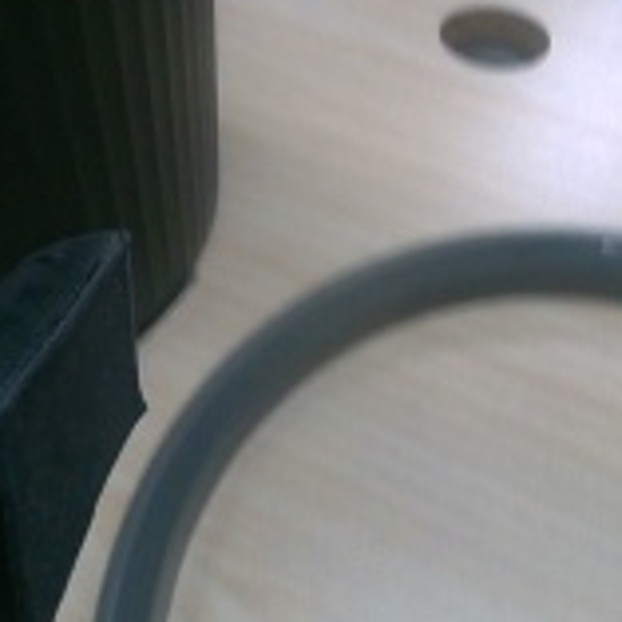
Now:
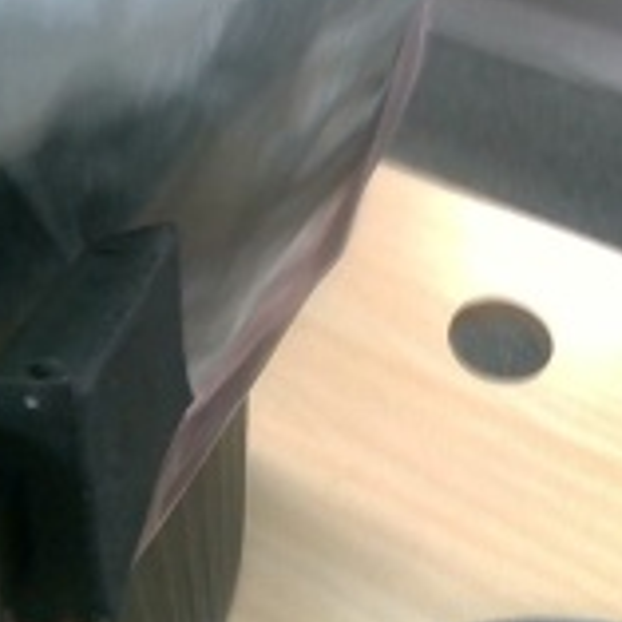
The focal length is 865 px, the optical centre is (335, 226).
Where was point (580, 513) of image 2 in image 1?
[582, 170]
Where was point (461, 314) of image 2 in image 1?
[453, 18]
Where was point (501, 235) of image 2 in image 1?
out of view
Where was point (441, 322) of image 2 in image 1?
[430, 23]
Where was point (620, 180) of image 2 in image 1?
hidden
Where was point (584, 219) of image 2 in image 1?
hidden
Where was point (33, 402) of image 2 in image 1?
on the gripper
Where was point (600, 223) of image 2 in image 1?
hidden
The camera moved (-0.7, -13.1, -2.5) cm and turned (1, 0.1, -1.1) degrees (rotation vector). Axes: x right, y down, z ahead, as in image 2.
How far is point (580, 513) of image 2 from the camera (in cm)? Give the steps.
Match in image 1: (582, 170)
Lens distortion: small
Without the rotation = (582, 170) rotated by (-1, -0.1, 1.1) degrees = (581, 190)
Parallax in y = 190 − 513 = -323 px
Pixels from centre = 190 − 226 = -36 px
Depth = (focal length × move down − pixels from centre × move ahead) / parallax = (865 × (-13.1) − (-36) × (-2.5)) / (-323) = (-11331.5 − 90) / (-323) = -11421.5 / (-323) = 35.4 cm
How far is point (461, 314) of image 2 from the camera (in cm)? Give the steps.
Match in image 1: (453, 18)
Lens distortion: small
Without the rotation = (453, 18) rotated by (-1, -0.1, 1.1) degrees = (455, 36)
Parallax in y = 36 − 314 = -278 px
Pixels from centre = 36 − 226 = -190 px
Depth = (focal length × move down − pixels from centre × move ahead) / parallax = (865 × (-13.1) − (-190) × (-2.5)) / (-278) = (-11331.5 − 475) / (-278) = -11806.5 / (-278) = 42.5 cm
